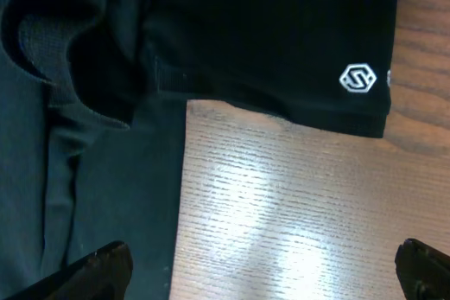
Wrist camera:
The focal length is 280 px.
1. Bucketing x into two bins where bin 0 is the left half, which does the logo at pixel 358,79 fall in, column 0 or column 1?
column 1
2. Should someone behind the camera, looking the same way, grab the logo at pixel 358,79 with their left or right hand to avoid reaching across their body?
right
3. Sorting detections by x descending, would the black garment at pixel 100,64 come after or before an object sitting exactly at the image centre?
after
